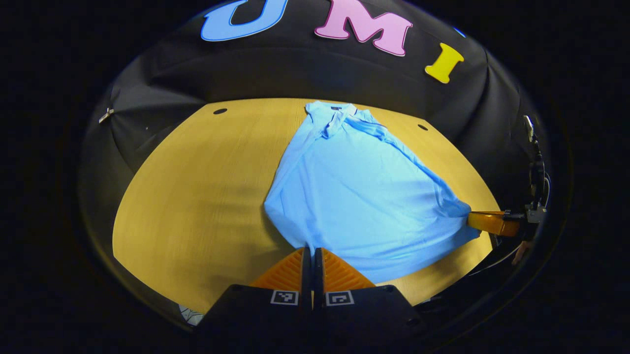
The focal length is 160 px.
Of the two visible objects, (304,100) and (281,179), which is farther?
(304,100)

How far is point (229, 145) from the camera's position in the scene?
0.299 meters

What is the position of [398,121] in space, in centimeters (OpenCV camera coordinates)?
(31.2, -25.9, 52.2)

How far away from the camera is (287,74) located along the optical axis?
0.432 m

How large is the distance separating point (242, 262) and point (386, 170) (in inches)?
11.72

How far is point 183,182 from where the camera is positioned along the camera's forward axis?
0.216 meters

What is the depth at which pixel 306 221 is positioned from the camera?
0.202m

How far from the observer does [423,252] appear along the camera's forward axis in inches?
6.81

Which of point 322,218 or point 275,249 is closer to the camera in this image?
point 275,249

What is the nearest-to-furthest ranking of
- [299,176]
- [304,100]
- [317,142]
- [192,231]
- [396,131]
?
[192,231] → [299,176] → [317,142] → [396,131] → [304,100]

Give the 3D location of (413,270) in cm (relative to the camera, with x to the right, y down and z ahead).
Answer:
(13.1, 14.1, 15.6)

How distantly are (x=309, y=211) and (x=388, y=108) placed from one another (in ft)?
2.134

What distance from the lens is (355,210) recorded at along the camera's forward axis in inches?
8.88

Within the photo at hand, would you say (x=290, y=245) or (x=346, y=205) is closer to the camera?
(x=290, y=245)

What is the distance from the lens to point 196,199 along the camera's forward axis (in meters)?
0.199

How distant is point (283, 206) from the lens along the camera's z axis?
21.4 cm

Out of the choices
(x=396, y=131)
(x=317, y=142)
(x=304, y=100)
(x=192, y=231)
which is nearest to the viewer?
(x=192, y=231)

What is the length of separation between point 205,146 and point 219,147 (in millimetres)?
42

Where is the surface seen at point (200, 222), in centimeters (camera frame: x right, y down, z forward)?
(-17.0, 6.9, 17.5)

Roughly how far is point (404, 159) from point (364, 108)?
35.4cm

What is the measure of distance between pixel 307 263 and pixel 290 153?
231mm

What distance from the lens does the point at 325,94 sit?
53.5cm

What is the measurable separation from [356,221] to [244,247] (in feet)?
0.506
